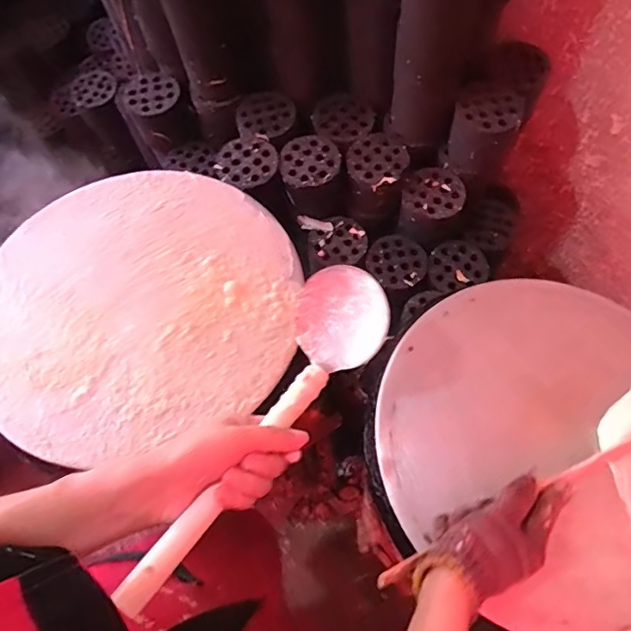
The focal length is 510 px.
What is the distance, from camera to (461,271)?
2.663 ft

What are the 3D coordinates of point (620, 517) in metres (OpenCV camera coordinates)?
(0.301, 0.199, 0.495)

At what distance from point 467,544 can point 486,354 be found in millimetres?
211

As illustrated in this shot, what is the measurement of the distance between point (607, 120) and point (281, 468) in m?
0.829

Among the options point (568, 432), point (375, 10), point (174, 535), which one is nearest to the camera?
point (174, 535)

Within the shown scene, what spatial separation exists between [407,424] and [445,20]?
19.44 inches

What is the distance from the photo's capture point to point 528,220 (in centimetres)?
112.8

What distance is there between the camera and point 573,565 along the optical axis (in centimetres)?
48.0

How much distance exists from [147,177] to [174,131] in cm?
25.9

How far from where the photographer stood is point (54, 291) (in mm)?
596

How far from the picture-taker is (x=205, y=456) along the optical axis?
364 mm

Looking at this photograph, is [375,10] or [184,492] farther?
[375,10]

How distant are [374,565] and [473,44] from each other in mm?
1041

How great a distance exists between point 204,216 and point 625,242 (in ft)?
2.644

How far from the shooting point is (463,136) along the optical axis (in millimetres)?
765

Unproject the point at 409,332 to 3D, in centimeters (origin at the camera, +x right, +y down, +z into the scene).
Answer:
(11.0, 2.0, 59.2)

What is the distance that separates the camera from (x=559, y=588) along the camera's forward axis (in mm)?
473

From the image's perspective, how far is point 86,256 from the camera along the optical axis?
61.6cm

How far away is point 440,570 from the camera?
0.413 meters

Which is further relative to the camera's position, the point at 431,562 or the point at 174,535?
the point at 431,562

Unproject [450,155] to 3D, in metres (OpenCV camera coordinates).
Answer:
(0.221, -0.261, 0.812)

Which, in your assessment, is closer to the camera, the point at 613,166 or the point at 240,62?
the point at 240,62

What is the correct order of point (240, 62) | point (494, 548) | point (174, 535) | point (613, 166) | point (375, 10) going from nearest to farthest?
1. point (174, 535)
2. point (494, 548)
3. point (375, 10)
4. point (240, 62)
5. point (613, 166)
